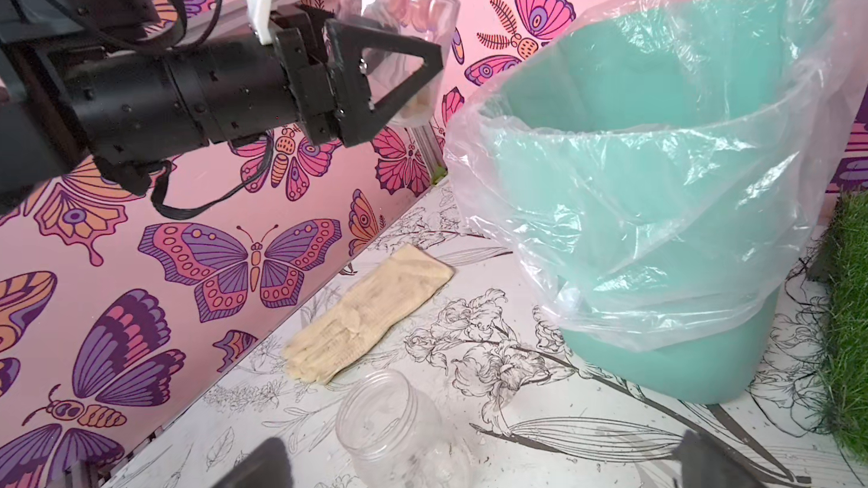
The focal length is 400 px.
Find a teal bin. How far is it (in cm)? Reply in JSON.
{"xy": [644, 157], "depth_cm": 20.7}
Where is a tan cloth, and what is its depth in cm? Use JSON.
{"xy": [329, 344], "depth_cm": 55.0}
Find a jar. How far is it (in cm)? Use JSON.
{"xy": [412, 459], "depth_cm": 29.8}
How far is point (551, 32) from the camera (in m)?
0.57
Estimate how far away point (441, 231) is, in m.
0.69
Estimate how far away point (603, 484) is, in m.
0.33
